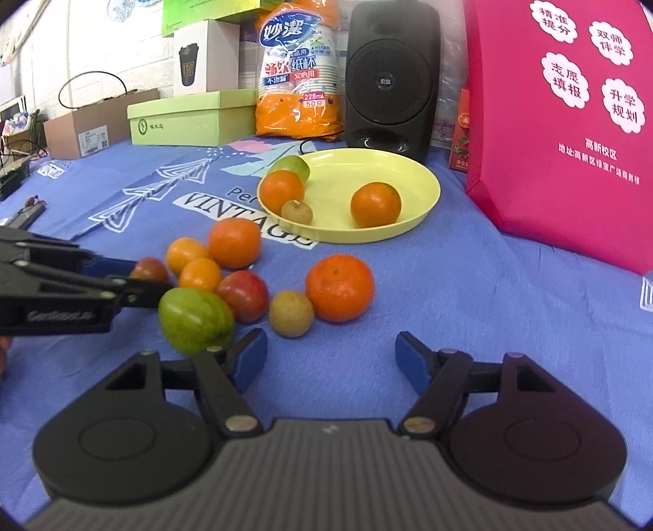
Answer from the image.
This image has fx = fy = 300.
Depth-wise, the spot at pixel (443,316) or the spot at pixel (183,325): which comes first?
spot at pixel (183,325)

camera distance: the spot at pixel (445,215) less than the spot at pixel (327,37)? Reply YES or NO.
YES

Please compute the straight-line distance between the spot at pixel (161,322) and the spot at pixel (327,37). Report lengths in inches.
20.0

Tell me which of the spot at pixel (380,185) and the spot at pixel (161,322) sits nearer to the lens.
spot at pixel (161,322)

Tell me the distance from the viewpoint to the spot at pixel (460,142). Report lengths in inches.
14.7

